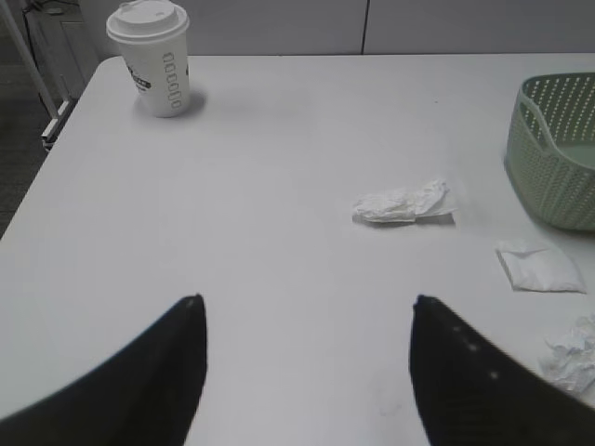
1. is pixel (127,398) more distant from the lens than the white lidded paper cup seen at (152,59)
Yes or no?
No
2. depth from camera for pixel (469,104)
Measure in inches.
24.2 in
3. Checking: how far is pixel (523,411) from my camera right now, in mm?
70 mm
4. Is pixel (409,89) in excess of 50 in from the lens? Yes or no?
No
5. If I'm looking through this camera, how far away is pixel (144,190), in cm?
49.1 cm
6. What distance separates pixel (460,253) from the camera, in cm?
43.9 cm
